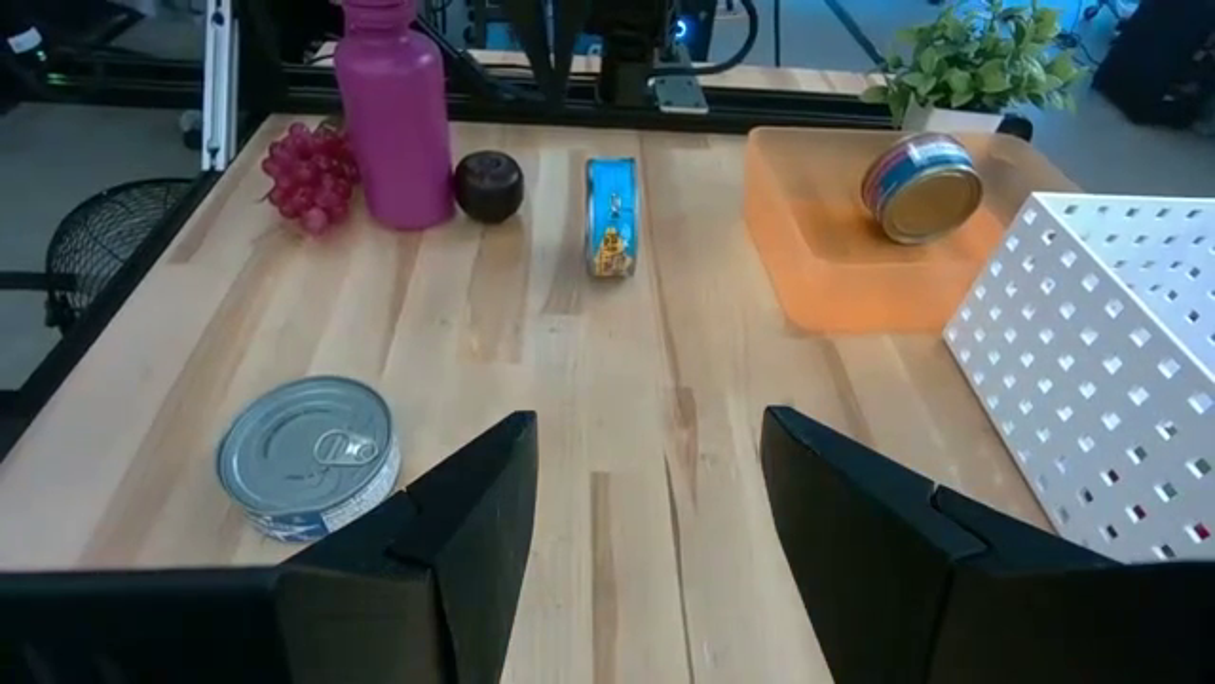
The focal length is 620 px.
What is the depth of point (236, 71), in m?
0.554
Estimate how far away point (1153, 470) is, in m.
0.283
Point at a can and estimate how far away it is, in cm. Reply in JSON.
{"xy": [923, 187], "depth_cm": 48.4}
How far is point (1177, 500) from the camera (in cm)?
27.2
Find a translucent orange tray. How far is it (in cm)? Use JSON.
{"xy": [834, 266], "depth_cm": 39.5}
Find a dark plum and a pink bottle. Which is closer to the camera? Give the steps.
Dark plum: pixel (490, 185), depth ≈ 47.9 cm
Pink bottle: pixel (395, 114), depth ≈ 42.8 cm
Compare the depths: 42.8 < 47.9
Closer to the camera: pink bottle
